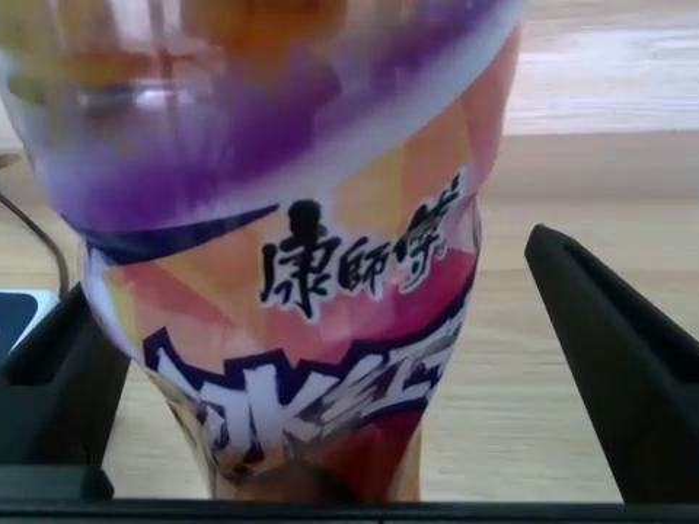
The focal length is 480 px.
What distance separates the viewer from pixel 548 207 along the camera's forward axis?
1.141 ft

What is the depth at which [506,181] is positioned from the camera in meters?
0.378

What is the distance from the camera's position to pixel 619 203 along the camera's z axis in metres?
0.352

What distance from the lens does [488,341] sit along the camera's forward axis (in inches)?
9.66

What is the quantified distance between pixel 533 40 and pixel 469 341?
0.283 meters

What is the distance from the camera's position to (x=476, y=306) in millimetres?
266

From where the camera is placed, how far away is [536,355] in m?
0.238

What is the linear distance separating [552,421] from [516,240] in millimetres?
135

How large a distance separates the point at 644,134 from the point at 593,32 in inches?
4.23

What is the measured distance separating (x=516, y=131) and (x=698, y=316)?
23.9 centimetres

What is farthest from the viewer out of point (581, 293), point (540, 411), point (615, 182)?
point (615, 182)

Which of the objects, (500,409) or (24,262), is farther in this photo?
(24,262)

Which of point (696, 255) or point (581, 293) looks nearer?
point (581, 293)

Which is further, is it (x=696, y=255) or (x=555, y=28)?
(x=555, y=28)

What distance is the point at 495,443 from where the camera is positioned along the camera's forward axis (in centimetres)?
20.0

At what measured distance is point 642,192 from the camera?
362mm

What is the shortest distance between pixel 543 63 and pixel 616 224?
0.163 metres

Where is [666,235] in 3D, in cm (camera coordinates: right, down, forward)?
(20.1, -1.7, 31.9)

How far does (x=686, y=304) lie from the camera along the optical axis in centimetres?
27.0

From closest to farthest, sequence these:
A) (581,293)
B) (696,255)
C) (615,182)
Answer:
(581,293)
(696,255)
(615,182)

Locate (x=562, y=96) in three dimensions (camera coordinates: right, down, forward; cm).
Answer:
(18.4, -14.4, 42.9)

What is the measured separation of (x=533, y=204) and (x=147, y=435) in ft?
0.951

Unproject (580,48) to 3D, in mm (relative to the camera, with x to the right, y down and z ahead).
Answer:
(187, -174, 403)
